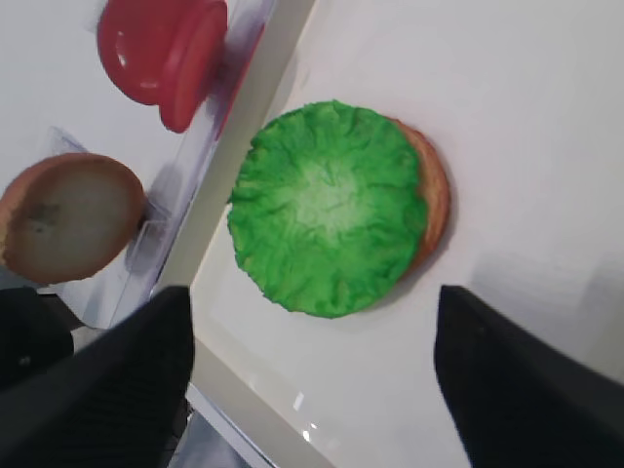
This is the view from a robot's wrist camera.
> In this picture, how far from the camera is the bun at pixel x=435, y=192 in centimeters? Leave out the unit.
23.2
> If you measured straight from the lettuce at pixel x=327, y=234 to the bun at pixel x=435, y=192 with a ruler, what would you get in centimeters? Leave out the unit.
5.7
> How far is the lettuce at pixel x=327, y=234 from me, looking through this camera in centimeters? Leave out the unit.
22.7
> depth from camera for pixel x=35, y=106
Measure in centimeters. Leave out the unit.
43.7
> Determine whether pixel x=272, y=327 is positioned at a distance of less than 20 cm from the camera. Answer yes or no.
no
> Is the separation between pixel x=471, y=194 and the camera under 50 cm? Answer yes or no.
yes
